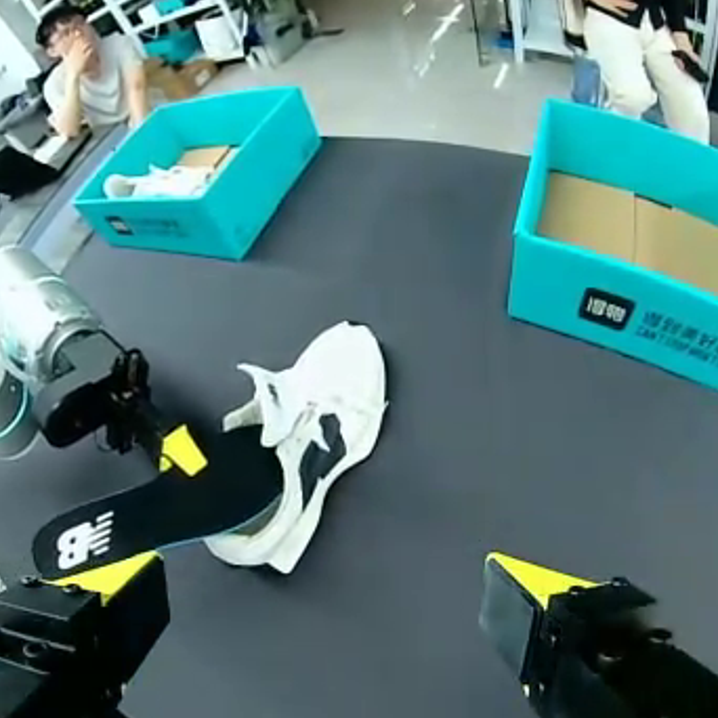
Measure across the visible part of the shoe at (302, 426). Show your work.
True span ≈ 26.0 cm
Endpoints: (279, 570), (317, 336)
Span in the image = √((317 - 279)² + (570 - 336)²) = 237 px
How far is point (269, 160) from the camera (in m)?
0.617
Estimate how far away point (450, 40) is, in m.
2.218
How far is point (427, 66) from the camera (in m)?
2.118
